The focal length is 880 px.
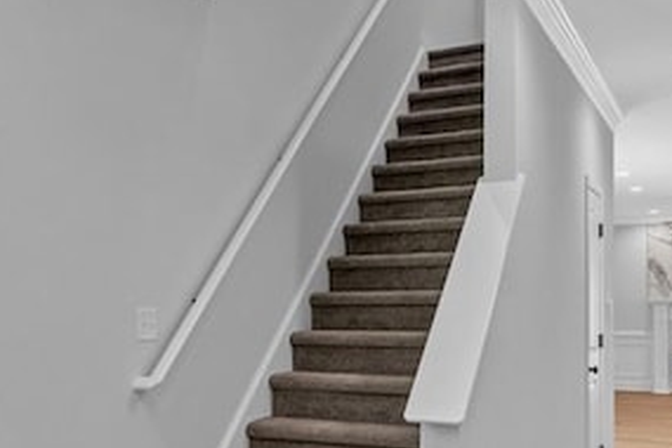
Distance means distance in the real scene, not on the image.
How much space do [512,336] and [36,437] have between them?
1.79 m

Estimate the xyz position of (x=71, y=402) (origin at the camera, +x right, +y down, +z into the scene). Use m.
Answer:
(-0.80, 0.54, 2.54)

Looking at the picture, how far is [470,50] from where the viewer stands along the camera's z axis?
21.5 ft

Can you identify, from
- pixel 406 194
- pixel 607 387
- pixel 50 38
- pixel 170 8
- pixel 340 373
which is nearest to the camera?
pixel 50 38

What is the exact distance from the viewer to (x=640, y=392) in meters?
13.9

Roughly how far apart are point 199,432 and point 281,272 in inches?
39.1

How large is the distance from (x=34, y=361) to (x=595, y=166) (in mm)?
4011

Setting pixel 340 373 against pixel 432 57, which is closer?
pixel 340 373

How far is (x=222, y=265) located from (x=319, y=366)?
0.88m

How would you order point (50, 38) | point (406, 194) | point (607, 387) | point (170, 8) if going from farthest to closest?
point (607, 387) → point (406, 194) → point (170, 8) → point (50, 38)

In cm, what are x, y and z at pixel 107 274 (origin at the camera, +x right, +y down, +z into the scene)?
(-73, 16, 275)

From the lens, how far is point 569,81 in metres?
4.69

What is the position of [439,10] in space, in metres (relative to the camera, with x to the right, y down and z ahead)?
(0.76, -1.62, 7.17)

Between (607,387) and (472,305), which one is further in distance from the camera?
(607,387)

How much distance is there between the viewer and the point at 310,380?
12.4 ft

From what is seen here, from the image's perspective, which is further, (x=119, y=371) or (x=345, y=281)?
(x=345, y=281)

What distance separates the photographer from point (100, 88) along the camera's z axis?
2.75 metres

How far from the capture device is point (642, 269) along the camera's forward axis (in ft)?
46.7

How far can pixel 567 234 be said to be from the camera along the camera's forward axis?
182 inches

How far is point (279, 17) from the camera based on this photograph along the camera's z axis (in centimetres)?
413

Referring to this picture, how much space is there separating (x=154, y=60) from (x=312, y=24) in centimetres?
162

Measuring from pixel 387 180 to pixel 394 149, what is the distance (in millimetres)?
367

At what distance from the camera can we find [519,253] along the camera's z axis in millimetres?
3504
